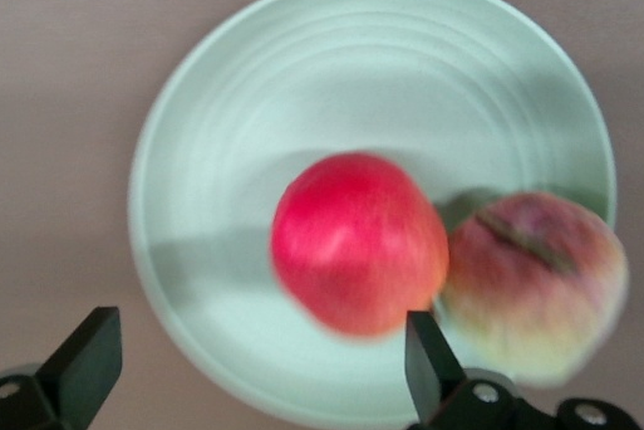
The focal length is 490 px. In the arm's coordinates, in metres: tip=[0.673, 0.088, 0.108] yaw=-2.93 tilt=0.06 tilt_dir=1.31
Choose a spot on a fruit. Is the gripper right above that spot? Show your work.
Fruit: at (359, 237)
Where the gripper would land: (276, 264)
Error right in the picture ~ 0.034 m
Error up in the picture ~ 0.016 m
Picture right, in the arm's axes = (cos(yaw), sin(yaw)) = (cos(-2.93), sin(-2.93)) = (-0.978, -0.210)
Picture up, in the arm's axes = (-sin(yaw), cos(yaw)) = (0.210, -0.978)
Move = error right * picture right + error up * picture up = 0.034 * (-0.978, -0.210) + 0.016 * (0.210, -0.978) = (-0.030, -0.023) m
Target = tip + move = (0.673, 0.088) + (-0.030, -0.023) = (0.643, 0.065) m
Length of the move = sqrt((-0.030)**2 + (-0.023)**2) = 0.038 m
Lined up (within 0.02 m)? 0.038 >= 0.02, so no
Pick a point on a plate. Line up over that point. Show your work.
Plate: at (412, 67)
Where the gripper would land: (276, 264)
Error right in the picture ~ 0.066 m
Error up in the picture ~ 0.082 m
Picture right, in the arm's axes = (cos(yaw), sin(yaw)) = (cos(-2.93), sin(-2.93)) = (-0.978, -0.210)
Picture up, in the arm's axes = (-sin(yaw), cos(yaw)) = (0.210, -0.978)
Move = error right * picture right + error up * picture up = 0.066 * (-0.978, -0.210) + 0.082 * (0.210, -0.978) = (-0.047, -0.094) m
Target = tip + move = (0.673, 0.088) + (-0.047, -0.094) = (0.626, -0.006) m
Length of the move = sqrt((-0.047)**2 + (-0.094)**2) = 0.105 m
Lined up before the move (within 0.02 m)? 0.105 >= 0.02, so no
